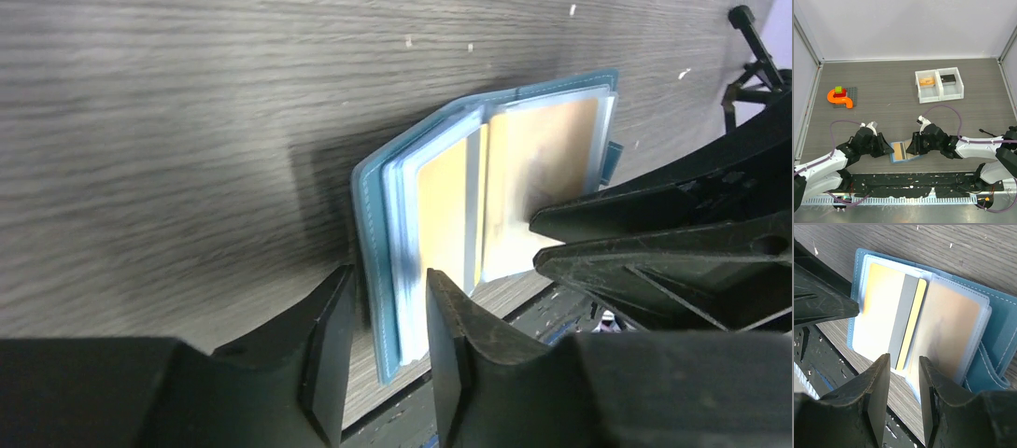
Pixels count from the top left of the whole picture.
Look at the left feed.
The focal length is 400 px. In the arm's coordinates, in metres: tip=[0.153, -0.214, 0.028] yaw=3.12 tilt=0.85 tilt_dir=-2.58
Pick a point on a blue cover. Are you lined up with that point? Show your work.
Blue cover: pixel (369, 233)
Where the gripper would land if lowered straight down: (387, 274)
Error right in the picture ≈ -0.010 m
Error up in the picture ≈ 0.022 m
Picture right, in the arm's axes = (cos(yaw), sin(yaw)) = (cos(3.12), sin(3.12)) = (-1.000, 0.022)
Picture up, in the arm's axes = (-sin(yaw), cos(yaw)) = (-0.022, -1.000)
Move = error right × picture right + error up × picture up = -0.010 × (-1.000, 0.022) + 0.022 × (-0.022, -1.000) = (0.010, -0.022) m
Goal = tip + move = (0.153, -0.214) + (0.010, -0.022) = (0.163, -0.236) m
Length of the move = √(0.010² + (-0.022)²) = 0.024 m
Lined up (within 0.02 m)? 0.024 ≥ 0.02, so no
